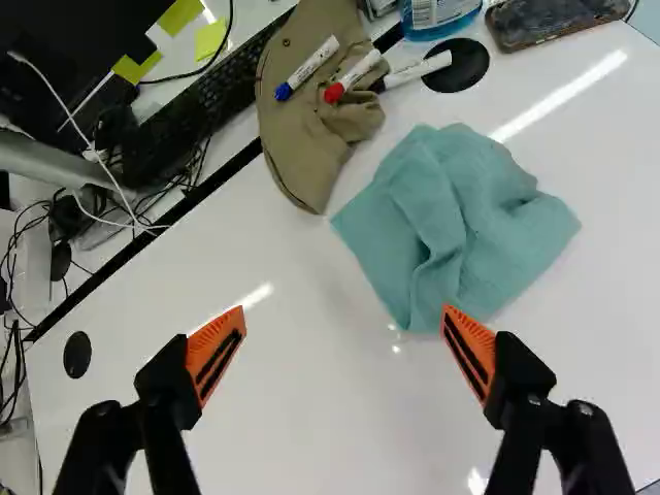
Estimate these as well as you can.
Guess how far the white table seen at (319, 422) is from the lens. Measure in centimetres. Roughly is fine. 31cm.
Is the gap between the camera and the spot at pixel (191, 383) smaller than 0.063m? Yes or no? No.
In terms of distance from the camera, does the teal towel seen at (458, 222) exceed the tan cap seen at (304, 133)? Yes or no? No.
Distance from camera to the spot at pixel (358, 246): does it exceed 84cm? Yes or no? No.
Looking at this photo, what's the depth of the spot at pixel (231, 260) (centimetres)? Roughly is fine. 40cm.
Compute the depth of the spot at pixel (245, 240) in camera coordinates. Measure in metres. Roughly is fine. 0.40m.
